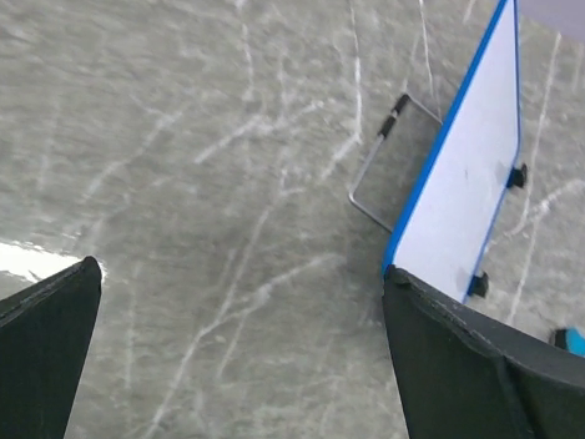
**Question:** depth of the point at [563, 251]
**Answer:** 60.1cm

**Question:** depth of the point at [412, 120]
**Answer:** 55.0cm

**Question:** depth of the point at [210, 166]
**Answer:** 43.7cm

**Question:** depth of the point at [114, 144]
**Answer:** 40.5cm

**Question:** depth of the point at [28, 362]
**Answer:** 10.1cm

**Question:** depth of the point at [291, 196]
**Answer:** 46.4cm

